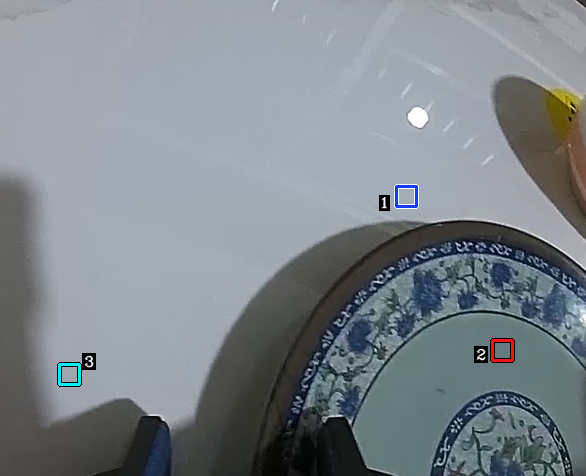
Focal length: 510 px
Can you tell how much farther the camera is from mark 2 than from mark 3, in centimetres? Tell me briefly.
4.8 centimeters more distance.
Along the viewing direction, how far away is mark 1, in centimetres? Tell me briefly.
It's roughly 19.9 centimeters from the lens.
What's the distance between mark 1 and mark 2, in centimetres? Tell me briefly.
Just about 7.0 centimeters.
